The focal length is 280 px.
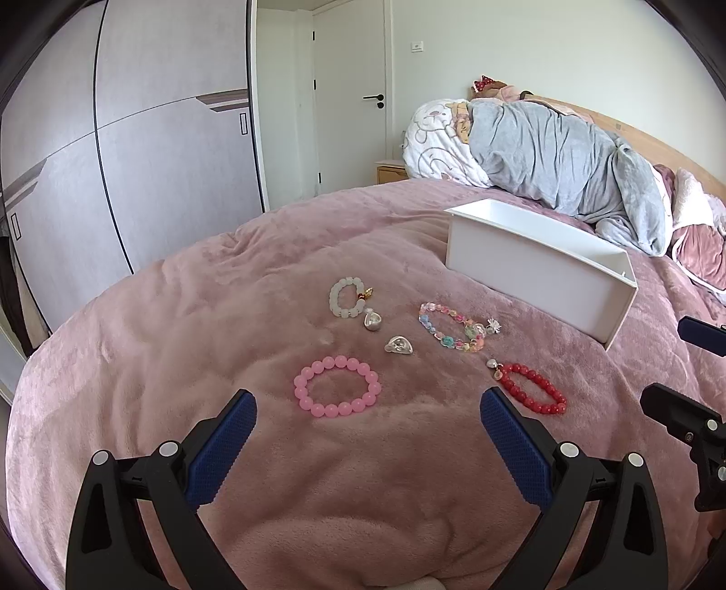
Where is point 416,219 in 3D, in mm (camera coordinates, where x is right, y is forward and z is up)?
(110, 579, 204)

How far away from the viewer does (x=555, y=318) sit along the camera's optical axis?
12.69 inches

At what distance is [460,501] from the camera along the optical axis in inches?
6.25

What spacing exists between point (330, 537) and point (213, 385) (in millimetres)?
170

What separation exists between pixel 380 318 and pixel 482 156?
86.8cm

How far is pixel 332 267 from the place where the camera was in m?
0.392

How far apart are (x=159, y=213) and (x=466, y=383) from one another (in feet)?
5.170

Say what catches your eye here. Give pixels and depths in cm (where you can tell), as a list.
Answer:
- empty white box [540, 272]: 31.1 cm
- red bead bracelet [532, 394]
- white bead bracelet [347, 297]
- grey rolled duvet [567, 159]: 67.4 cm
- pink bead bracelet [337, 387]
- pink blanket [227, 341]: 27.6 cm

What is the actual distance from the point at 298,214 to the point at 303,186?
223.1 cm

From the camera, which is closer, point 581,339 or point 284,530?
point 284,530

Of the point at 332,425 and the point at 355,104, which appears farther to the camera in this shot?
the point at 355,104

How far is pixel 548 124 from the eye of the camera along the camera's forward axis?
0.682 metres

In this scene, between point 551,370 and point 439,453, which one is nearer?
point 439,453

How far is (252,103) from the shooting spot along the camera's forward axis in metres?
1.191

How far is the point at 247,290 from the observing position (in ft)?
1.140

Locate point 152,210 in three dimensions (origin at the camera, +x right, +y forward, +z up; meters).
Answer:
(-1.112, 1.062, 0.535)

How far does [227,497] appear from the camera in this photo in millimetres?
155

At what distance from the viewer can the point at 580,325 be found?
0.295 metres
